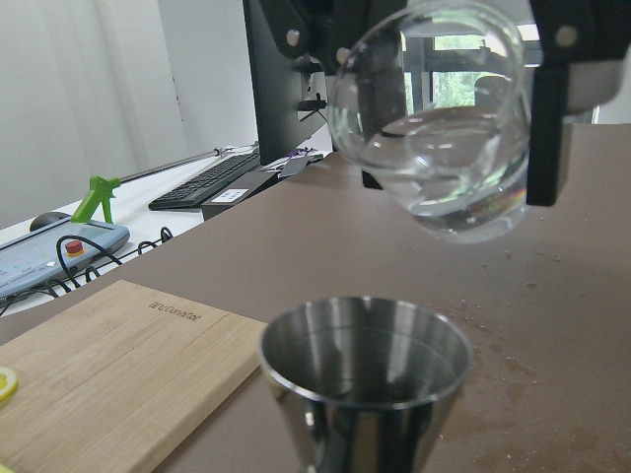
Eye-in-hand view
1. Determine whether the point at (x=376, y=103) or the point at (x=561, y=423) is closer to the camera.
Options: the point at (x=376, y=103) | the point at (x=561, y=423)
the point at (x=376, y=103)
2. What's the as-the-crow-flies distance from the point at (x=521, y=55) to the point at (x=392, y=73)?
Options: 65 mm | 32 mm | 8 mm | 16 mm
32 mm
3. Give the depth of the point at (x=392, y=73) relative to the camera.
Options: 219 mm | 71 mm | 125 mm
125 mm
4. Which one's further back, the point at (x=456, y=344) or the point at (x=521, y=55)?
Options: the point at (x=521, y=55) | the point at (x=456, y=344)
the point at (x=456, y=344)
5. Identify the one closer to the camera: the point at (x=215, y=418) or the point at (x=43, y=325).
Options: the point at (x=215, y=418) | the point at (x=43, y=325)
the point at (x=215, y=418)
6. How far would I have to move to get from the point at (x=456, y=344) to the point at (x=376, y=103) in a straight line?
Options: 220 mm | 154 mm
220 mm
